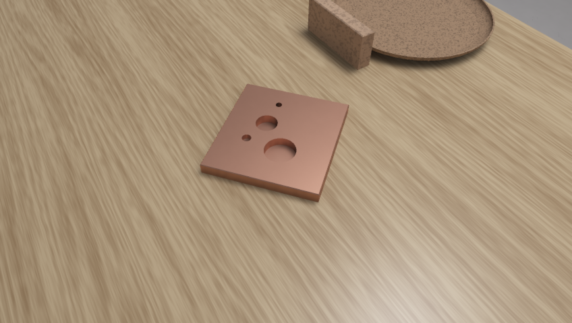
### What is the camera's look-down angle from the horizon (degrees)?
50 degrees

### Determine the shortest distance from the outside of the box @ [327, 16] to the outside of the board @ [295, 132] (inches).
2 inches

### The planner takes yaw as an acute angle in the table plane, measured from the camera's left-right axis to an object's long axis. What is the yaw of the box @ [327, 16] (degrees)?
57 degrees

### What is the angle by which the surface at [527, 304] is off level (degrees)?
0 degrees

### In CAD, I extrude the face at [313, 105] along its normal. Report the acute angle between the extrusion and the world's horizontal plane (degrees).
90 degrees

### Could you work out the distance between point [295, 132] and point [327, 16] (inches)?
5 inches

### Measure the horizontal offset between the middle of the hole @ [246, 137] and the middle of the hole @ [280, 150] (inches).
1 inch

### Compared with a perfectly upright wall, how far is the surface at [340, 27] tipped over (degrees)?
0 degrees

